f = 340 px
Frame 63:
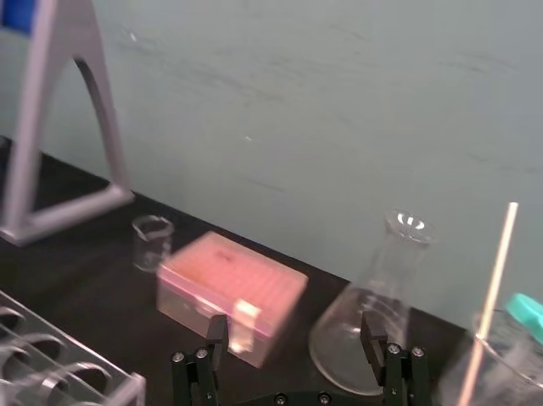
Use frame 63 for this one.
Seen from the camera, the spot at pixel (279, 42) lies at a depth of 24 inches.
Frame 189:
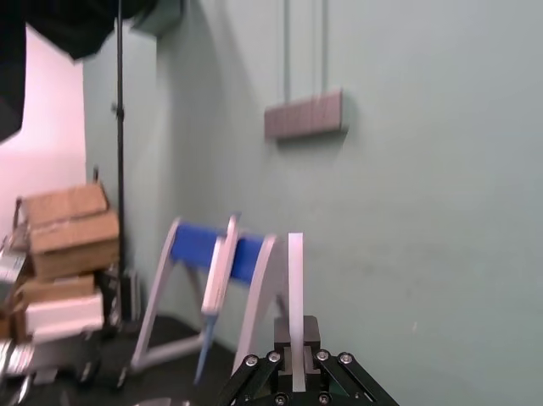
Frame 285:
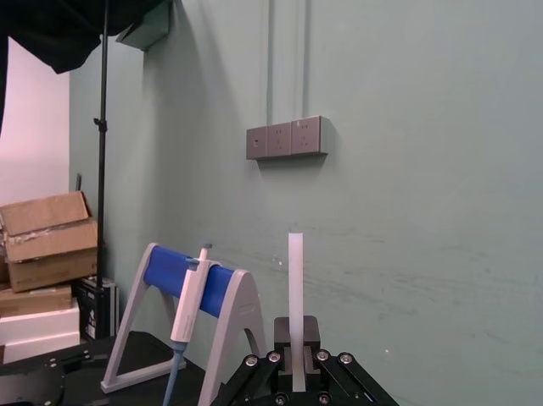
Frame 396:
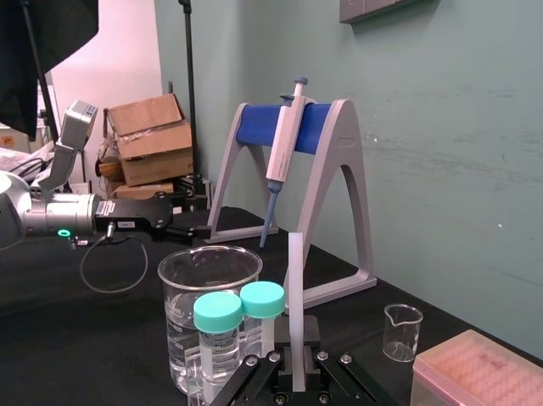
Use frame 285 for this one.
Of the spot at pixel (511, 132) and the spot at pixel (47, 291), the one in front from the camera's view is the spot at pixel (511, 132).
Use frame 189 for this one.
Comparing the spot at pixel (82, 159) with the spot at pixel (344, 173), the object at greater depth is the spot at pixel (82, 159).
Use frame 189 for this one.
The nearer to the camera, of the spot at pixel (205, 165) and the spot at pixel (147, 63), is the spot at pixel (205, 165).
